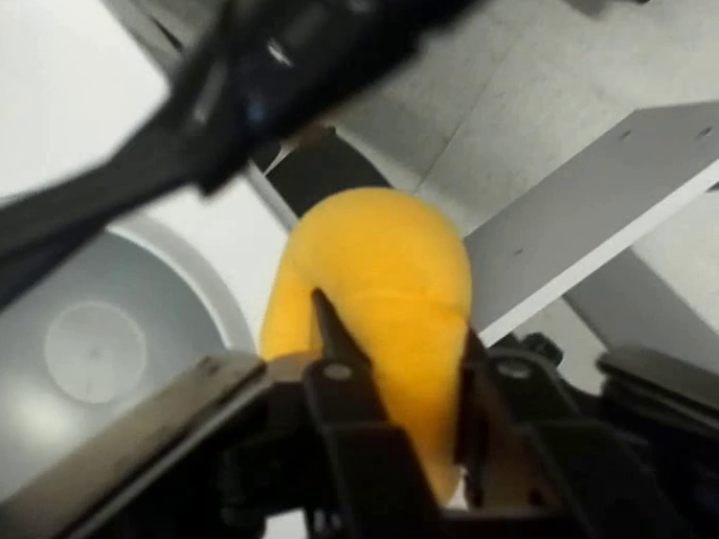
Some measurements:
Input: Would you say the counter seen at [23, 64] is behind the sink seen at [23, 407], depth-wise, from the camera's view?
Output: no
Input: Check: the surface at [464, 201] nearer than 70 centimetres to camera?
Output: no
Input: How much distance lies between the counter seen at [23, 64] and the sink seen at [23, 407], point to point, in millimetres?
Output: 145 millimetres
